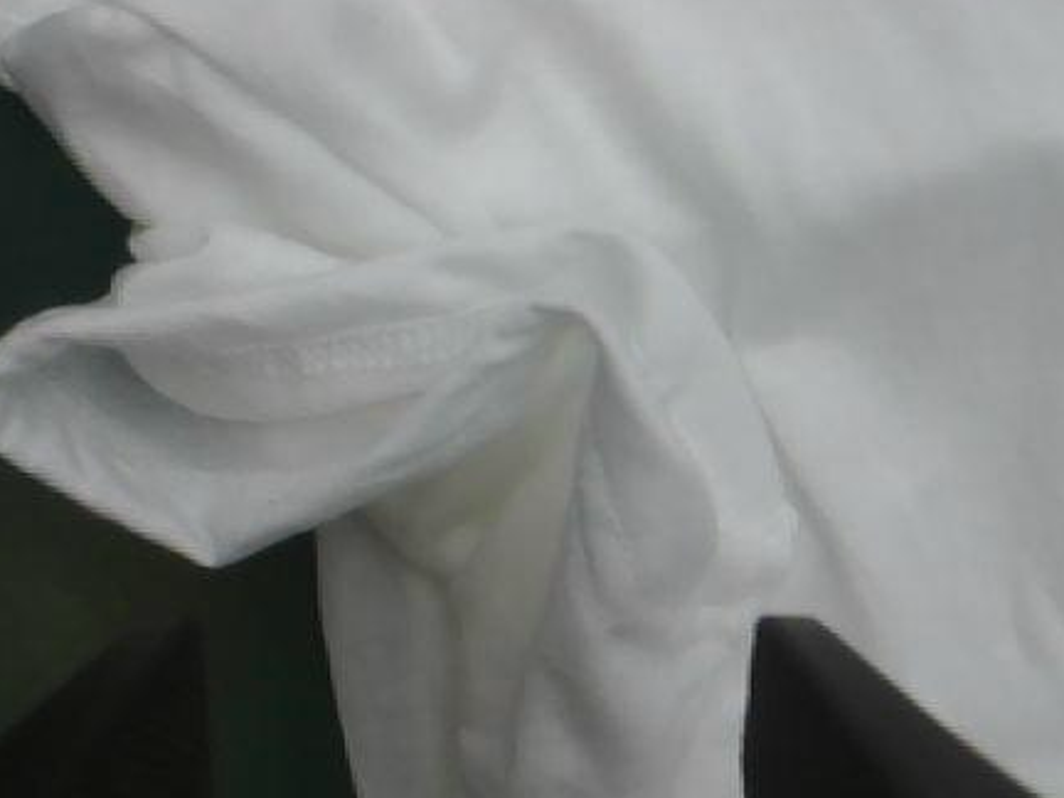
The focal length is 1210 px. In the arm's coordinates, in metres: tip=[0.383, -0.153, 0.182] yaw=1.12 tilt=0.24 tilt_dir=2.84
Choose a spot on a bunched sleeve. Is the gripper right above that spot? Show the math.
Bunched sleeve: at (267, 407)
Spot straight below the gripper: (501, 505)
Error right in the picture ≈ -0.037 m
Error up in the picture ≈ 0.019 m
Picture right, in the arm's axes = (cos(yaw), sin(yaw)) = (cos(1.12), sin(1.12)) = (0.436, 0.900)
Picture up, in the arm's axes = (-sin(yaw), cos(yaw)) = (-0.900, 0.436)
Move = error right × picture right + error up × picture up = -0.037 × (0.436, 0.900) + 0.019 × (-0.900, 0.436) = (-0.033, -0.025) m
New position = tip + move = (0.383, -0.153) + (-0.033, -0.025) = (0.350, -0.178) m
Length of the move = √((-0.033)² + (-0.025)²) = 0.041 m
Lined up (within 0.02 m)? 0.041 ≥ 0.02, so no
